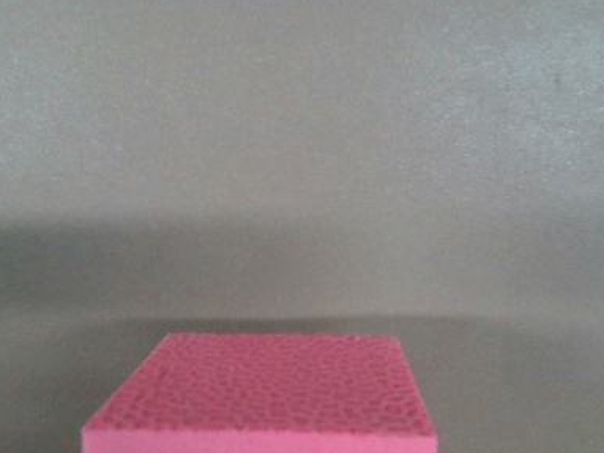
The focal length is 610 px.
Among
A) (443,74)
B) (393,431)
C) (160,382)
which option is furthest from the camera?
(443,74)

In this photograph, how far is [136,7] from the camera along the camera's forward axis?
0.205 m

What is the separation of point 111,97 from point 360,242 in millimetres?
96

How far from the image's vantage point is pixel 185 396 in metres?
0.117

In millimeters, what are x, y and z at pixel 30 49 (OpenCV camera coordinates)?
(-89, -58, 207)

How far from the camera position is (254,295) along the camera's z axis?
0.686ft

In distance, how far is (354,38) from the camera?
202 millimetres

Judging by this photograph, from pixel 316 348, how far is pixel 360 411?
0.142ft

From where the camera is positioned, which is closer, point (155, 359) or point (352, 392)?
point (352, 392)

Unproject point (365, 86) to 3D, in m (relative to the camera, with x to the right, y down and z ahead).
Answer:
(0.021, -0.046, 0.203)

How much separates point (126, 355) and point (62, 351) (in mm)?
23

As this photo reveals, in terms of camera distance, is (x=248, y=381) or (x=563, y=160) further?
(x=563, y=160)

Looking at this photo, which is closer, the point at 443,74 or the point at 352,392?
the point at 352,392

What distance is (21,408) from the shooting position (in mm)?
217

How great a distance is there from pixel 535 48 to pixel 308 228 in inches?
3.70

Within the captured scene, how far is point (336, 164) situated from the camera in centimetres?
20.5

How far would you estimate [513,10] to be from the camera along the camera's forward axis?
0.199m

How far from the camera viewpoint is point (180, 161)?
0.207 metres

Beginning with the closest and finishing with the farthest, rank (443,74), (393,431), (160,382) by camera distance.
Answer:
(393,431), (160,382), (443,74)

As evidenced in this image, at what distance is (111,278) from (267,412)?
0.119 metres

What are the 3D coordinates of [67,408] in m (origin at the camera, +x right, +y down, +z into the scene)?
(-0.085, 0.065, 0.216)

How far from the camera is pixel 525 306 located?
0.677ft

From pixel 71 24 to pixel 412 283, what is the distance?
14.2 cm
